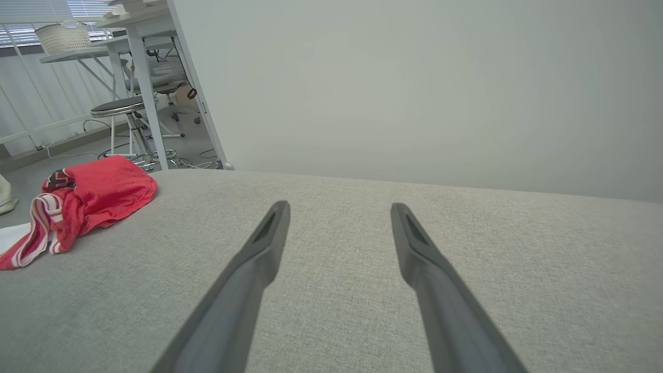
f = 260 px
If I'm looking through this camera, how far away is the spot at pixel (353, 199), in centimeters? 38.8
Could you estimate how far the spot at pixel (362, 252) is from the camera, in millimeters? 282
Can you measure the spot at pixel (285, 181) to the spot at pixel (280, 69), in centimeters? 33.4
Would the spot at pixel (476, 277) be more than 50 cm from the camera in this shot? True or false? false
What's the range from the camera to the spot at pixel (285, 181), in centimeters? 47.4
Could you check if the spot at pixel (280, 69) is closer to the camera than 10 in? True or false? false
